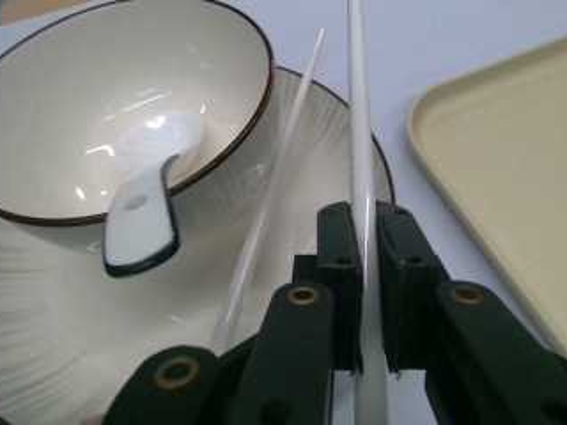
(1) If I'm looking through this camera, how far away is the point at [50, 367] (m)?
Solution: ~0.156 metres
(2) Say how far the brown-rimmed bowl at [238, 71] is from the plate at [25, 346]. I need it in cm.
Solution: ~14.0 centimetres
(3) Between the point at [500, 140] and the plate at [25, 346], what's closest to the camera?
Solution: the plate at [25, 346]
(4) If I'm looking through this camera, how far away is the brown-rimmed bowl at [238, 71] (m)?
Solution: ~0.169 metres
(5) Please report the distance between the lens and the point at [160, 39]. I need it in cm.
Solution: ~17.6 centimetres
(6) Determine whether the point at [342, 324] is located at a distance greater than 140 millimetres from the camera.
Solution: no
